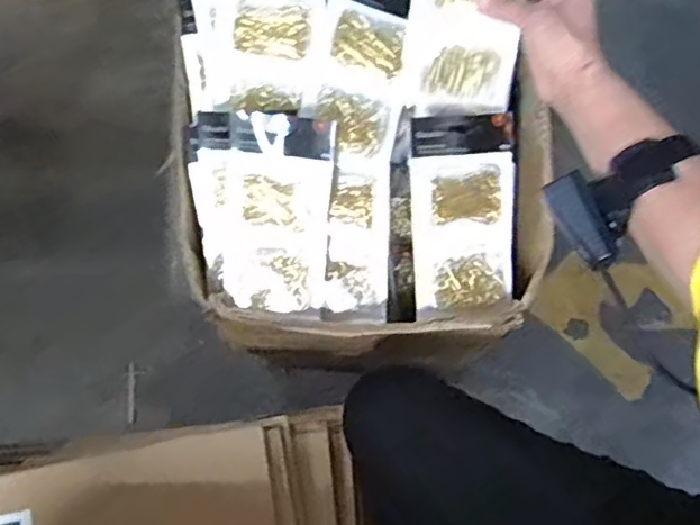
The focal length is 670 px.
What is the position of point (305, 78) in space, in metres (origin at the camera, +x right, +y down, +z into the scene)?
(-0.043, -0.178, 0.641)

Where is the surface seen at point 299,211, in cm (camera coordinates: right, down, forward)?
(-4.8, -4.9, 64.1)

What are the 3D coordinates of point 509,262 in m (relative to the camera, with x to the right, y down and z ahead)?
(0.156, -0.001, 0.660)

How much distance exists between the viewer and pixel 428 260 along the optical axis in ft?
2.13

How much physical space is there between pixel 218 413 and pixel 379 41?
2.192ft

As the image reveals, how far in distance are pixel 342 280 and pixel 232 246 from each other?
11.3 centimetres

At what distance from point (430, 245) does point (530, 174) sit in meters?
0.14

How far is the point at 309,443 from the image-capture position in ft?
2.19

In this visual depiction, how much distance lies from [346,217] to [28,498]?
396 millimetres

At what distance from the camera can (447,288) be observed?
2.120 ft

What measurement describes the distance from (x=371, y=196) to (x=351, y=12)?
174mm

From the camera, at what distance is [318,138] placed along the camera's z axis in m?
0.61

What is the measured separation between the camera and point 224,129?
24.47 inches

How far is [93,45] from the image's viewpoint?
54.43 inches

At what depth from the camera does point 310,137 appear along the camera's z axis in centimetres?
60.8

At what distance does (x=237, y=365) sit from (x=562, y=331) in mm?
535

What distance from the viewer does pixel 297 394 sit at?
1.10 m

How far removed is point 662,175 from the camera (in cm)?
46.0
